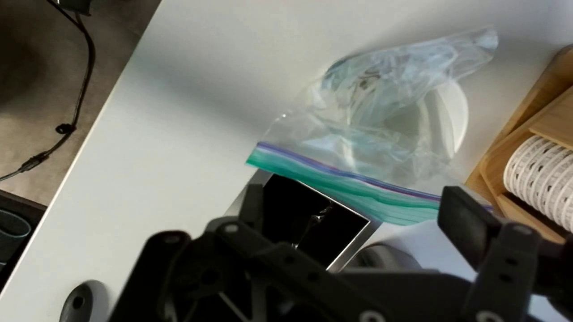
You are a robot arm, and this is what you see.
From the viewpoint of this photo, the surface at x=152, y=39 is 27.0 centimetres away.
The depth of the surface at x=309, y=77 is 31.5 centimetres.
A string stretched from the surface at x=309, y=77 to the surface at x=166, y=80 would measure 13.0 centimetres.
From the viewpoint of this photo, the surface at x=408, y=228 is 44.5 centimetres away.
As the crow flies, the surface at x=147, y=32 to the surface at x=152, y=39 is 0.6 centimetres.
